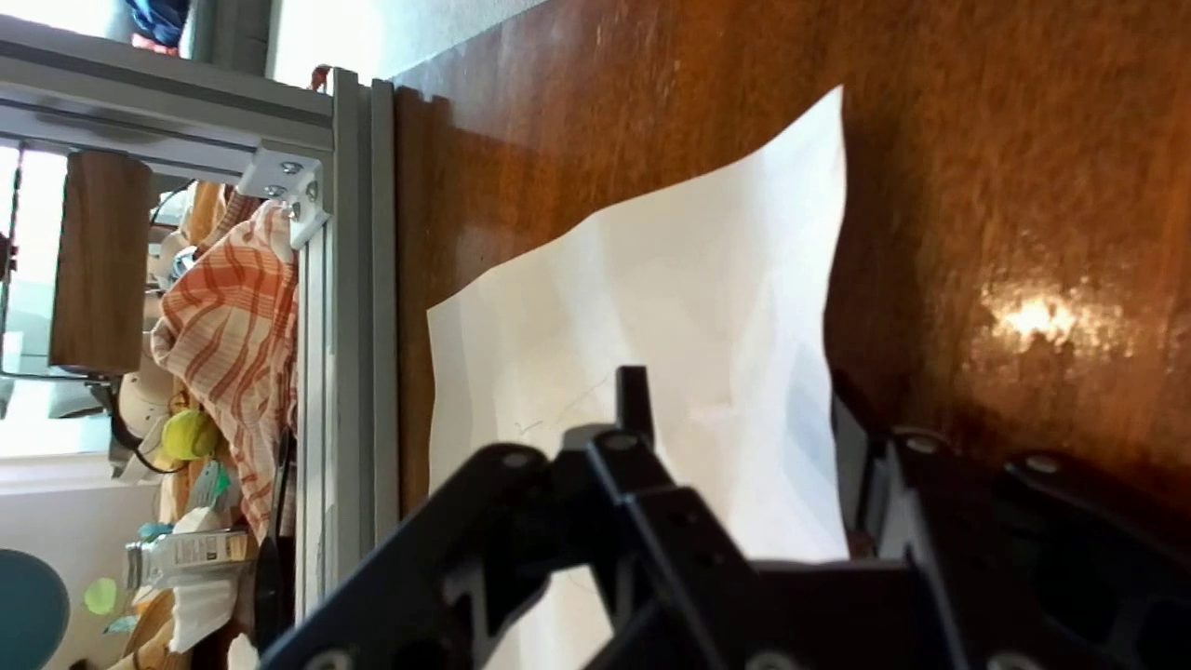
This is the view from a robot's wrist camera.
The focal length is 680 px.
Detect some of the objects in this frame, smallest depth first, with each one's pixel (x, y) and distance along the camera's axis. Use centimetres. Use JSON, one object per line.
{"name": "white paper sheet", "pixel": [715, 283], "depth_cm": 21.6}
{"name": "dark teal round object", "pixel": [34, 607], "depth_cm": 34.4}
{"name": "brown wooden block", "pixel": [98, 319], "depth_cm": 35.5}
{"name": "aluminum profile frame", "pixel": [330, 158], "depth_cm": 42.7}
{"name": "orange checkered cloth", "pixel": [227, 328], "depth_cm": 61.3}
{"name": "clear plastic bottle", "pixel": [171, 560], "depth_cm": 67.9}
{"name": "yellow-green ball", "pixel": [189, 435], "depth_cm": 87.9}

